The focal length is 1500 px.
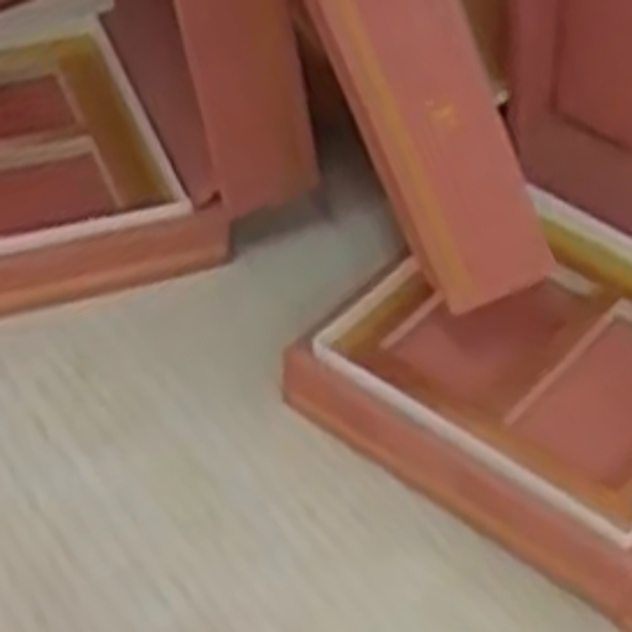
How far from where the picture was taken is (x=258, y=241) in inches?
14.55

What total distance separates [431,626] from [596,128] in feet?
0.456

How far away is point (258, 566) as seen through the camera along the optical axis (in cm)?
30.9

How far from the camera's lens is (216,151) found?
34.4cm

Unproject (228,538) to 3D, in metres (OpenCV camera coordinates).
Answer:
(-0.018, 0.046, 0.316)

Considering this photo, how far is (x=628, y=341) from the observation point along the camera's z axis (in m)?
0.342

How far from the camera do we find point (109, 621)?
11.90 inches

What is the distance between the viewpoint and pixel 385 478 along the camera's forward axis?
324 mm

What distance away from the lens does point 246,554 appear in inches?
12.26

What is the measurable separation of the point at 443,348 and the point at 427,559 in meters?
0.059

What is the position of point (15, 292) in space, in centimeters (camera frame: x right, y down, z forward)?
(-7.0, -0.5, 34.9)

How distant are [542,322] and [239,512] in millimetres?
85

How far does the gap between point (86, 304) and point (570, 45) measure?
0.130 meters

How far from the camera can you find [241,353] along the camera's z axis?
350 mm

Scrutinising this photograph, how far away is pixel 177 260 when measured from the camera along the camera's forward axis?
362 millimetres

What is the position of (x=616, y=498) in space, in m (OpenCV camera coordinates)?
(0.062, 0.038, 0.312)
